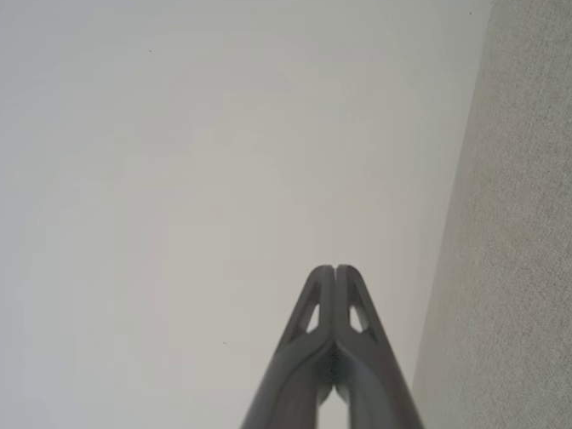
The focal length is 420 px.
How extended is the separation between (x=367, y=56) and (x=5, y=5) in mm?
437

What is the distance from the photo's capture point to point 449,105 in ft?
1.848

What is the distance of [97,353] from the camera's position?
755 mm

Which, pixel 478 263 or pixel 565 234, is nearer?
pixel 565 234

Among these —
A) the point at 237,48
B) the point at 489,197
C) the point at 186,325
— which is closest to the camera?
the point at 489,197

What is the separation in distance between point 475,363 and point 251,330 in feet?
1.508

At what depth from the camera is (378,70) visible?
542 mm

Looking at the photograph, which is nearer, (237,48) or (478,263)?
(478,263)

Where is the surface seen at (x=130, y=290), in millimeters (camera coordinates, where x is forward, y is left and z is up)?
(698, 246, -122)

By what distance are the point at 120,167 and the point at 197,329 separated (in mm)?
304

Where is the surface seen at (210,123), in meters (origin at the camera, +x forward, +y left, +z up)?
(0.577, 0.101, 0.123)

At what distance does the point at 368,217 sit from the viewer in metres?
0.624

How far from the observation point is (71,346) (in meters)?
0.742

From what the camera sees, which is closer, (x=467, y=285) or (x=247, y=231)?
(x=467, y=285)

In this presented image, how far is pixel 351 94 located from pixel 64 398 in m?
0.741

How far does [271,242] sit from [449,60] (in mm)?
361

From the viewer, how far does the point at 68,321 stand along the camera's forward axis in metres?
0.718

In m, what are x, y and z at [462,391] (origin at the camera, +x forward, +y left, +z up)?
(0.341, -0.149, -0.150)

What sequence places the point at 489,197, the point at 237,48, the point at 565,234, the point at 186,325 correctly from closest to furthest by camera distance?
the point at 565,234, the point at 489,197, the point at 237,48, the point at 186,325

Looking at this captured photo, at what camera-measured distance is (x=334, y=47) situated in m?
0.530

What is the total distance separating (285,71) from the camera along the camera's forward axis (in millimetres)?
545

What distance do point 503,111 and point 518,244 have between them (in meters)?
0.093

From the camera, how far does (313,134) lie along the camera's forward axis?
0.570 metres
